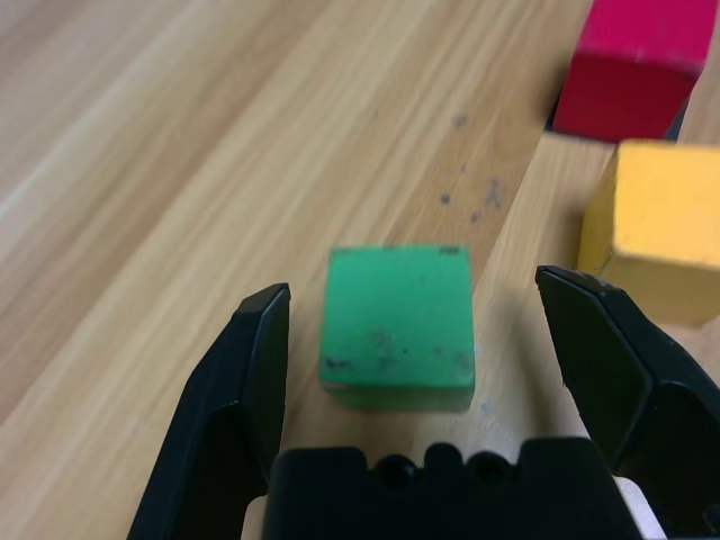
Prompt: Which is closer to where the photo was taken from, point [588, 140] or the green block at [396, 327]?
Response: the green block at [396, 327]

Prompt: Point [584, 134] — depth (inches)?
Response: 7.4 inches

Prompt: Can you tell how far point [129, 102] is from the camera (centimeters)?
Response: 24.7 centimeters

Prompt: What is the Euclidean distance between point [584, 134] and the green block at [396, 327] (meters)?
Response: 0.130 meters

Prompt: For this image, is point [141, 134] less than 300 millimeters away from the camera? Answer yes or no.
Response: yes

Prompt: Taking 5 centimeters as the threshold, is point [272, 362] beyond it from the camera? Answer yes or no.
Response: yes

